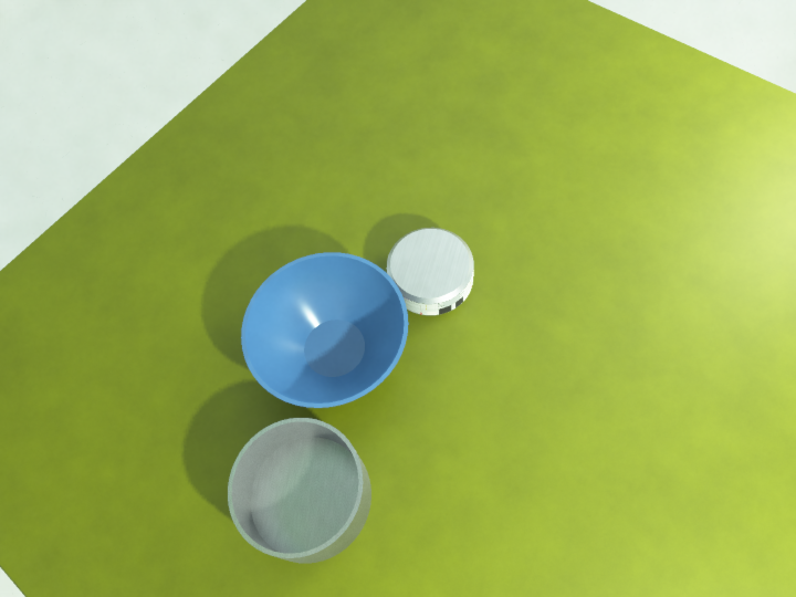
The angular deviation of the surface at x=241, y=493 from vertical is 0°.
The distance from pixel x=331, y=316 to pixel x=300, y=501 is 179 mm.
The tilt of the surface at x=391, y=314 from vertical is 35°.
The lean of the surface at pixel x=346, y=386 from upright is 43°.
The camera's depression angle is 64°.
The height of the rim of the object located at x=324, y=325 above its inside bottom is 54 mm.
